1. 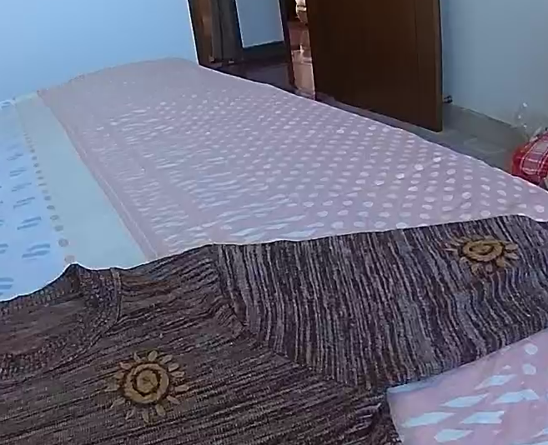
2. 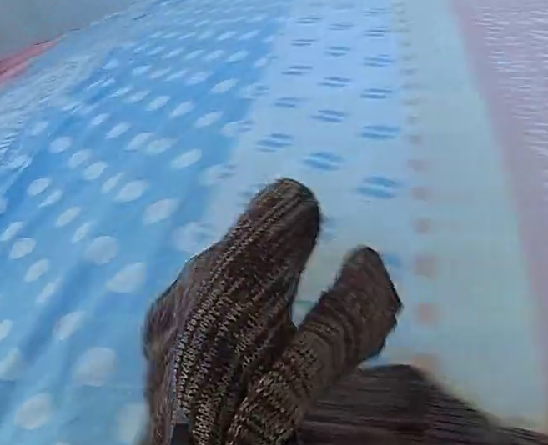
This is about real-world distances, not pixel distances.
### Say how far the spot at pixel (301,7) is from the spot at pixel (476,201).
491 mm

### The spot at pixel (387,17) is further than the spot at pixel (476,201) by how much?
270 mm

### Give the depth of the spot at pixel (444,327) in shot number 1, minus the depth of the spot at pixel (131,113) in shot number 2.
-279 mm

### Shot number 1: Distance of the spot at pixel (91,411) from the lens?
278 mm

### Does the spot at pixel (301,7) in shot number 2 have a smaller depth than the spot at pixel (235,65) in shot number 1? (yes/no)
yes

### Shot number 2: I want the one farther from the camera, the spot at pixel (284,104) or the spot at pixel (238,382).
the spot at pixel (284,104)

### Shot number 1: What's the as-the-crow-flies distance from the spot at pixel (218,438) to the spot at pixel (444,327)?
158 mm

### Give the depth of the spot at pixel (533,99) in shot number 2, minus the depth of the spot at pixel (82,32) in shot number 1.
-1696 mm

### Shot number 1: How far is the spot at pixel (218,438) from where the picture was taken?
254 mm

